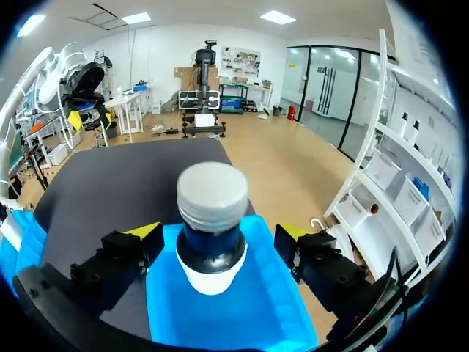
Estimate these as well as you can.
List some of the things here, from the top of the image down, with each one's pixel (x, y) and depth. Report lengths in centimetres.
1. pegboard: [240, 61]; 348.9 cm
2. cardboard box: [179, 72]; 314.9 cm
3. cardboard box: [236, 79]; 374.6 cm
4. white table: [125, 105]; 156.6 cm
5. red fire extinguisher: [292, 111]; 373.4 cm
6. white storage bin: [352, 210]; 91.6 cm

